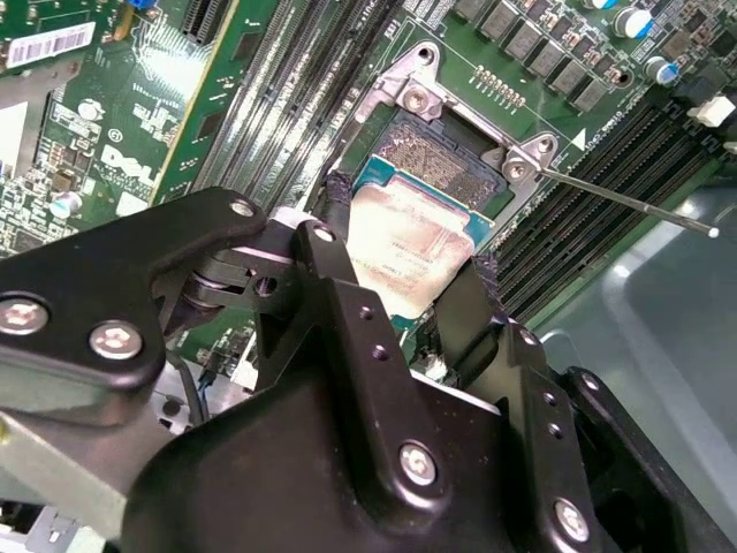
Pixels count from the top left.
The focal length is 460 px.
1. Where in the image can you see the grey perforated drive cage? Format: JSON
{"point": null}
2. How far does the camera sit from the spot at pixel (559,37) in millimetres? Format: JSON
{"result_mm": 149}
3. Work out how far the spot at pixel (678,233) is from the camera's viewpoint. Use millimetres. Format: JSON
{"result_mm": 183}
